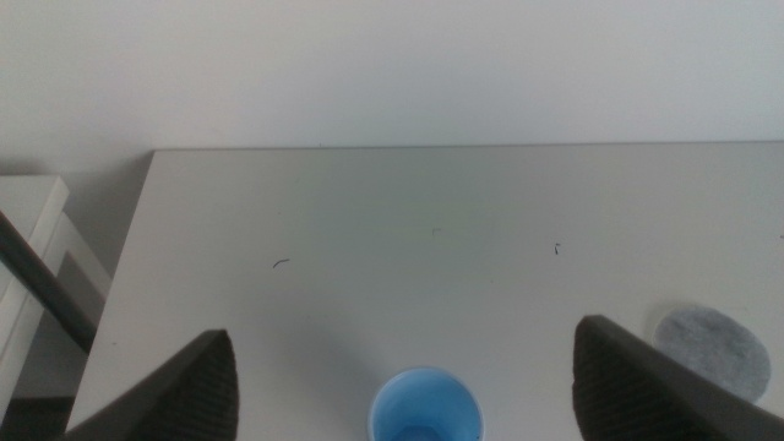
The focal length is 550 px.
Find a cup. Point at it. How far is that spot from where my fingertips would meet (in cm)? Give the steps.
Where the fingertips would meet: at (410, 365), depth ≈ 11.9 cm
Cup: at (426, 410), depth ≈ 39.5 cm
Forward = object depth − fingertip depth = 39.5 − 11.9 = 27.6 cm
Right of the fingertips ≈ 2.1 cm
Down from the fingertips ≈ 10.4 cm
Total distance = √(forward² + right² + down²) = √(27.6² + 2.1² + 10.4²) = 29.6 cm
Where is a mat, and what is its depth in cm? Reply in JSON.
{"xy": [712, 347], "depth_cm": 45.2}
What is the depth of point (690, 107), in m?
0.567
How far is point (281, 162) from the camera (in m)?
0.595
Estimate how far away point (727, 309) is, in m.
0.484
